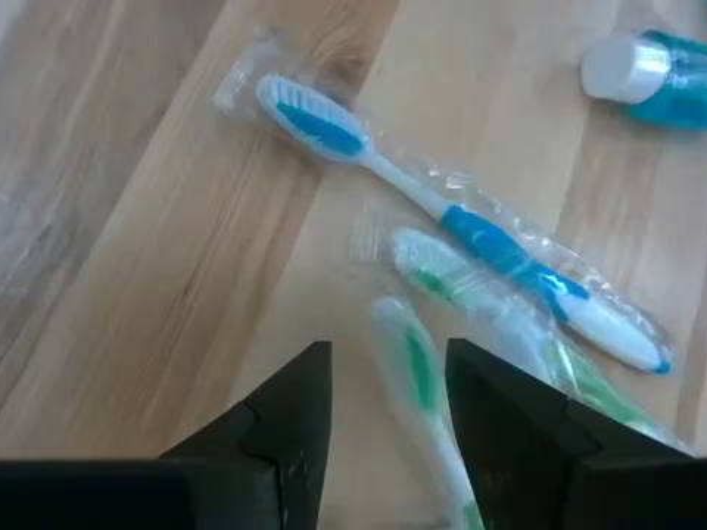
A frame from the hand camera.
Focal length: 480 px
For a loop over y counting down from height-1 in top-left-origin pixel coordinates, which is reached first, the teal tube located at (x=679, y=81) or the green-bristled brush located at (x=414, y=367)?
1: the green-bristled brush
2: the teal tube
1
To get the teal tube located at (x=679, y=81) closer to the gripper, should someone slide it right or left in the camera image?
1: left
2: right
1
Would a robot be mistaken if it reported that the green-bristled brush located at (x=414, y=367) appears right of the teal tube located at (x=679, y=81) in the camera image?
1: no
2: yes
2
